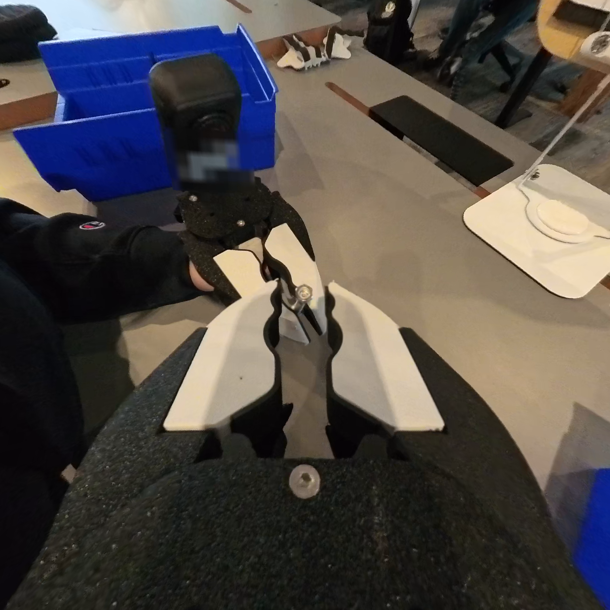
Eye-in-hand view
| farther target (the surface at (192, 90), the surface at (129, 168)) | The surface at (129, 168) |
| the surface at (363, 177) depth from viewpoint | 0.391 m |
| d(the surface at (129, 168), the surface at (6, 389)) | 0.292 m |
